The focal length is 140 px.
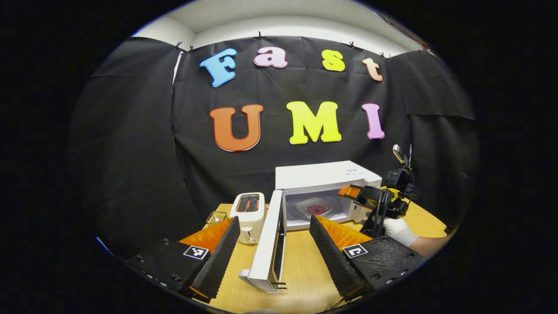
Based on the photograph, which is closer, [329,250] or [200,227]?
[329,250]

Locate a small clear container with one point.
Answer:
(216, 216)

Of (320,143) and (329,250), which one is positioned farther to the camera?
(320,143)

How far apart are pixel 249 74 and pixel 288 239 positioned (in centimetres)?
104.0

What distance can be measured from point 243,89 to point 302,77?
0.396 meters

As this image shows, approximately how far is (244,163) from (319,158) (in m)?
0.465

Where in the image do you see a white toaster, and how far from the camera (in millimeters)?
(248, 216), 434 millimeters

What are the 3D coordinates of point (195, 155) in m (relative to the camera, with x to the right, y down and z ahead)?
(-0.497, -0.032, 0.743)

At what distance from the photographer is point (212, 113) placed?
2.427 feet

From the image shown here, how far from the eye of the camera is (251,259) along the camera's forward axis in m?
0.371

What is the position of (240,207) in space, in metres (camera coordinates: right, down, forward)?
(-0.141, 0.208, 0.489)

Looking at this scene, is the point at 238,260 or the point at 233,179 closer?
the point at 238,260

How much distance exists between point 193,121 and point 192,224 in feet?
2.588

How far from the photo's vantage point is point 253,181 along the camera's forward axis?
82.3 cm

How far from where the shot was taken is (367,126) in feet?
2.692

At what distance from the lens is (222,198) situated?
840 millimetres

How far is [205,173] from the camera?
2.568ft

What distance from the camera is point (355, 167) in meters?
0.576

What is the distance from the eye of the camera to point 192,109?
0.711 meters
